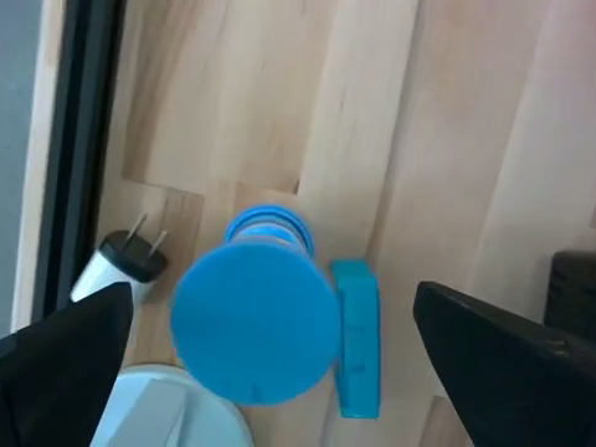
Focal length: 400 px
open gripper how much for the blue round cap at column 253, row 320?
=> Around 4.2 centimeters, I'd say.
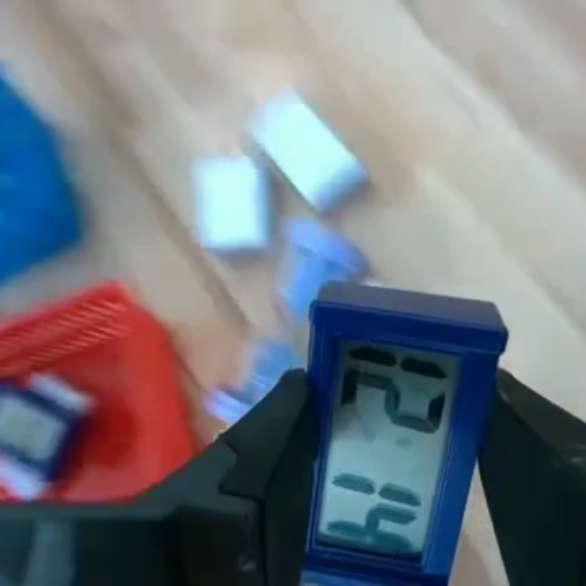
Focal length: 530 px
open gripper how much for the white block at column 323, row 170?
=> Around 3.4 centimeters, I'd say.
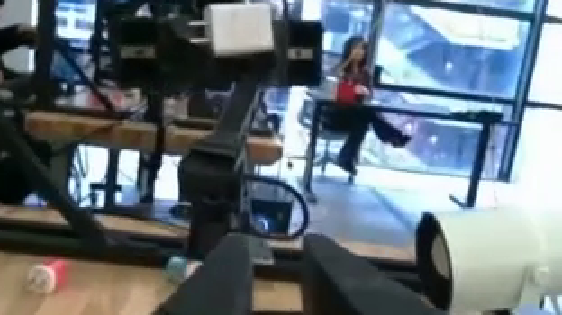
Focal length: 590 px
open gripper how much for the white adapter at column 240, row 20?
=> Around 5.1 centimeters, I'd say.
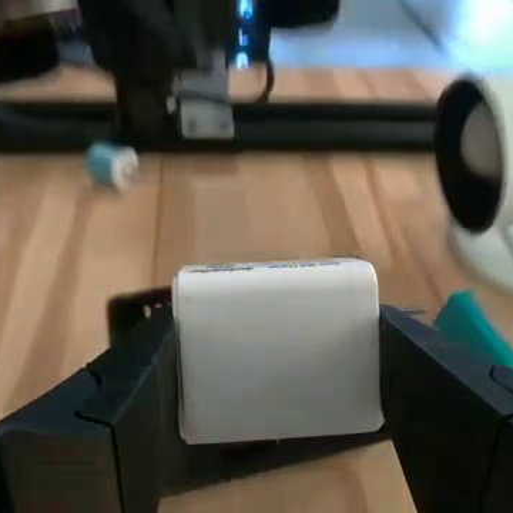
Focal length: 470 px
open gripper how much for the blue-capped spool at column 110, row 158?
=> Around 4.4 centimeters, I'd say.
